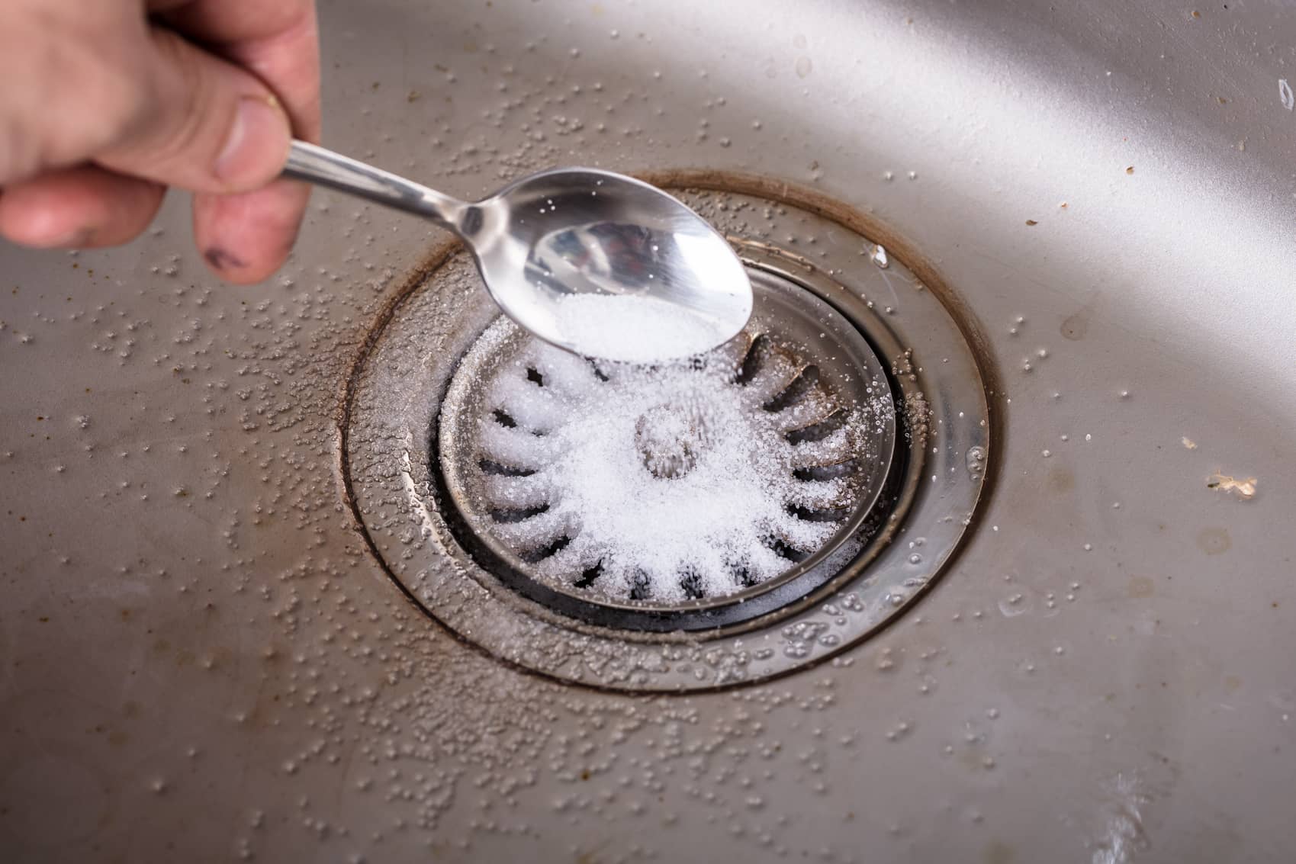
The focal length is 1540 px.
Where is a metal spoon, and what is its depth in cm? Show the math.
Location: (576, 254)
Edges: (288, 157), (750, 313)
Apparent size = √((750 − 288)² + (313 − 157)²) = 488 px
Actual size ≈ 8.1 cm
Depth = focal length × actual size / apparent size = 1540 × 8.1 / 488 = 25.6 cm
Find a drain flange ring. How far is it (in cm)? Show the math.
Location: (738, 643)
Edges: (354, 508), (986, 441)
Apparent size = √((986 − 354)² + (508 − 441)²) = 636 px
Actual size ≈ 11.0 cm
Depth = focal length × actual size / apparent size = 1540 × 11.0 / 636 = 26.6 cm
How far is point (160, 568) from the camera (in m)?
0.26
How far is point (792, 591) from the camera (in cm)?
25.9
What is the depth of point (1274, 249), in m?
0.29
